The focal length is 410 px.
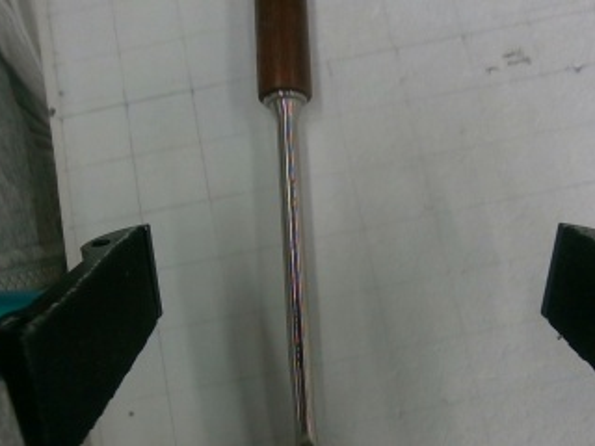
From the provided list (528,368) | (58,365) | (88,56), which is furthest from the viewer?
(88,56)

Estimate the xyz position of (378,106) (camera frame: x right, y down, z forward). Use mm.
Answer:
(27, -39, 136)

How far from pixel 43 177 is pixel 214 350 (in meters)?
0.133

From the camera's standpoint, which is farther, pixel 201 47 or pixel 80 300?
pixel 201 47

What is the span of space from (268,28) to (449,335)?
11.2 cm

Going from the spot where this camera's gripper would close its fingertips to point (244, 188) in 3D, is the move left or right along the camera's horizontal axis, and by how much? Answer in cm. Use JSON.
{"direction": "left", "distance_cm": 2.9}

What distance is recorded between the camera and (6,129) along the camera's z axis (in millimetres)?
186

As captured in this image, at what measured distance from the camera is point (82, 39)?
14.5 cm

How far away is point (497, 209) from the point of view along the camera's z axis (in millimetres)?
129

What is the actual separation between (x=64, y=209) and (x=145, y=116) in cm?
4.2

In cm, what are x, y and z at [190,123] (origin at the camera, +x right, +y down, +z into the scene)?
(-3.7, -3.4, 14.0)

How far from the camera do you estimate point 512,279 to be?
126 millimetres

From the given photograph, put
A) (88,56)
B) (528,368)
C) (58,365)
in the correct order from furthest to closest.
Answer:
1. (88,56)
2. (528,368)
3. (58,365)

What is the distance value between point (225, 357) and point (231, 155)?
6.7 centimetres

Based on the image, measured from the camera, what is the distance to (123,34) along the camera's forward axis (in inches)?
5.69

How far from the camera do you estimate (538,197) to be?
5.07 inches

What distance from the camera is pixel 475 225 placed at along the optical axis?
0.129 meters

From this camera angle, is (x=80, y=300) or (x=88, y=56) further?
(x=88, y=56)

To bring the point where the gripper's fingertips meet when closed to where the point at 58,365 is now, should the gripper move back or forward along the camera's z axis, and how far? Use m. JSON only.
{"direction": "back", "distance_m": 0.051}

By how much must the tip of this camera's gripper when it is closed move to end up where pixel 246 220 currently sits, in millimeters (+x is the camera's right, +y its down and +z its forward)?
(-28, -7, 23)

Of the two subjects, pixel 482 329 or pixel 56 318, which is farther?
pixel 482 329

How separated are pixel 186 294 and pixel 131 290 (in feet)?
0.168

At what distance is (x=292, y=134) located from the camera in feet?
0.432

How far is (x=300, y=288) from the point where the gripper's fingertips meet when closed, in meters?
0.023

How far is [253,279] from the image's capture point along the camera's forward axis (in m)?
0.132

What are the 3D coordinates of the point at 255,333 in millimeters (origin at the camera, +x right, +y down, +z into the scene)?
(-13, 35, 130)
